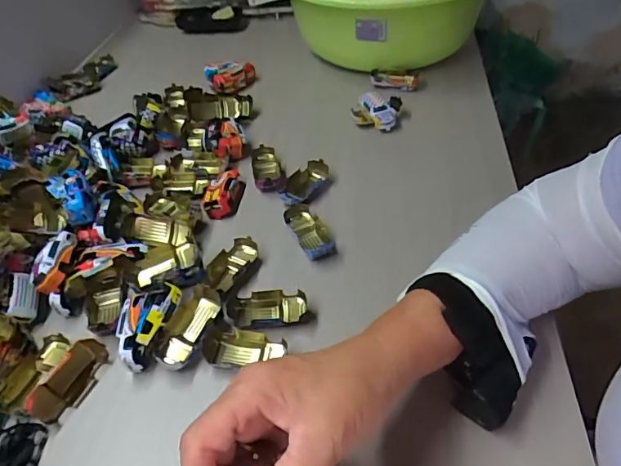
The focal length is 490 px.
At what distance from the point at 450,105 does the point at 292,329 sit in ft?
1.345

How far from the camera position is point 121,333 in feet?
1.236

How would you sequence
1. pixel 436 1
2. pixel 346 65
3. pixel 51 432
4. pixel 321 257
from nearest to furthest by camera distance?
pixel 51 432 < pixel 321 257 < pixel 436 1 < pixel 346 65

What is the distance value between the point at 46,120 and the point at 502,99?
89.2 cm

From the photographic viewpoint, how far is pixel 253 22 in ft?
3.236

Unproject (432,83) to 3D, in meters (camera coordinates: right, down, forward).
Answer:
(0.172, -0.210, 0.687)

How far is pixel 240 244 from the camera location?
1.502 feet

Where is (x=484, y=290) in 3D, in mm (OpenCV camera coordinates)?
(113, 37, 317)

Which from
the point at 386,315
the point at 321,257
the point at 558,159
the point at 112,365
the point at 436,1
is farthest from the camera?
the point at 558,159

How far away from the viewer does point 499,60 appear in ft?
3.530

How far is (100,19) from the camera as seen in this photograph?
100.5cm

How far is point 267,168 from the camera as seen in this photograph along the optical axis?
0.564 metres

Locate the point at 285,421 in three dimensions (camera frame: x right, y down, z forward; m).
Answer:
(-0.012, 0.094, 0.244)

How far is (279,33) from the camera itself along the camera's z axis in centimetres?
97.9

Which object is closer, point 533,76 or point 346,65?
point 346,65

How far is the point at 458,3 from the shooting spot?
639 mm

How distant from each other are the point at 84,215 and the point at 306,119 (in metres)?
0.334

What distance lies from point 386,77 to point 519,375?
48.3cm

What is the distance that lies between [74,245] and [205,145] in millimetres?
196

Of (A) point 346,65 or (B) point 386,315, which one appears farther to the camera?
(A) point 346,65

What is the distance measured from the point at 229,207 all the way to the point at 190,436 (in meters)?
0.287

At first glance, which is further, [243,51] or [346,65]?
[243,51]

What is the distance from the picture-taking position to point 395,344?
0.283m
